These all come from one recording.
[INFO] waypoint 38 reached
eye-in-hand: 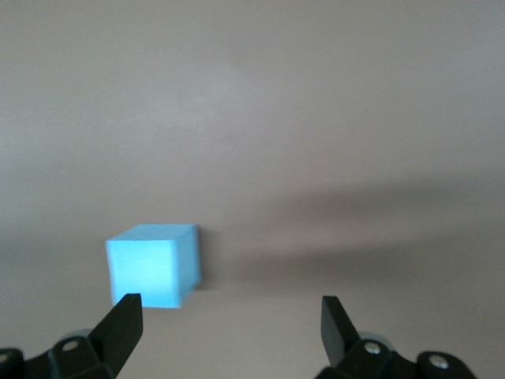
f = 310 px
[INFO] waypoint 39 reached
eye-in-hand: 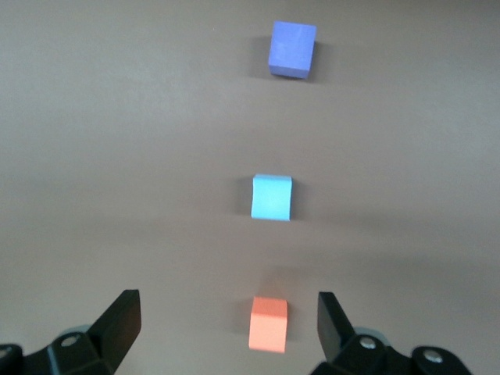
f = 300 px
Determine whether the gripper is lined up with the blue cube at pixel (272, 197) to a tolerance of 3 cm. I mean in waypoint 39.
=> No
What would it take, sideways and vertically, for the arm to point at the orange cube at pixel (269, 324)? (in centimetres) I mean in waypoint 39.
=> Move 4.2 cm right and 20.6 cm down.
